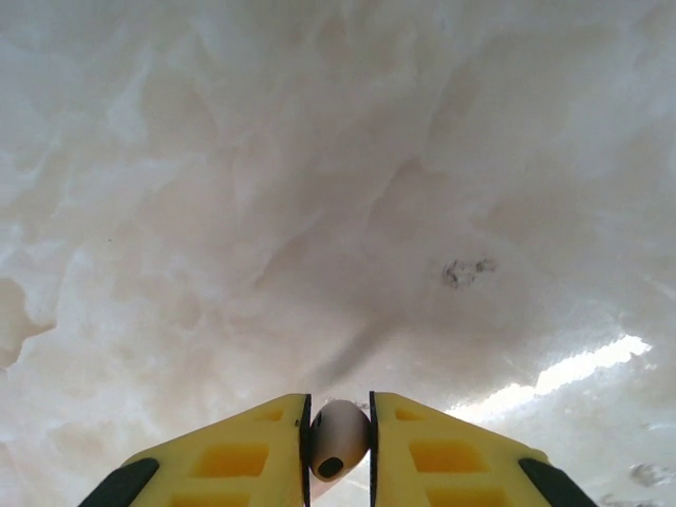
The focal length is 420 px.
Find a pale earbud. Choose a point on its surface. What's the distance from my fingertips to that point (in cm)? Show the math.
Where the fingertips would meet: at (341, 414), depth ~ 9.3 cm
Pale earbud: at (338, 435), depth ~ 8.5 cm
Ahead = object depth - fingertip depth = 8.5 - 9.3 = -0.8 cm
Right of the fingertips ~ -0.1 cm
Down from the fingertips ~ 0.1 cm
Total distance = sqrt(ahead**2 + right**2 + down**2) = sqrt((-0.8)**2 + (-0.1)**2 + 0.1**2) = 0.8 cm
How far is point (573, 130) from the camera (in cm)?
9.3
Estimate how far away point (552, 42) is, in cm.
9.1
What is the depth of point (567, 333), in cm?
10.3
